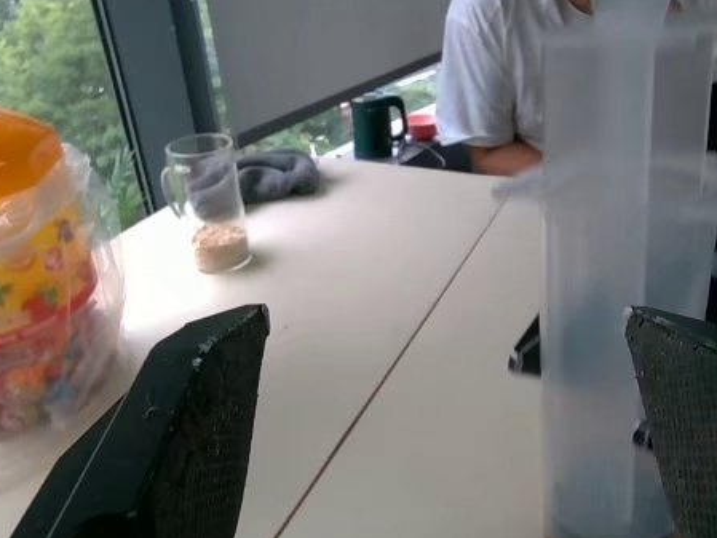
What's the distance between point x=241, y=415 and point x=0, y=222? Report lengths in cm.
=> 36.6
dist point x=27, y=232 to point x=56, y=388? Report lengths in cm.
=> 12.1
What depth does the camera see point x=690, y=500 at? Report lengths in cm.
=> 8.0
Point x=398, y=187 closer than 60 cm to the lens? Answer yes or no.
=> No
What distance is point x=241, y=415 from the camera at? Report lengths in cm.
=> 8.9
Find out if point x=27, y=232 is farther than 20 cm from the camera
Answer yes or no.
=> Yes
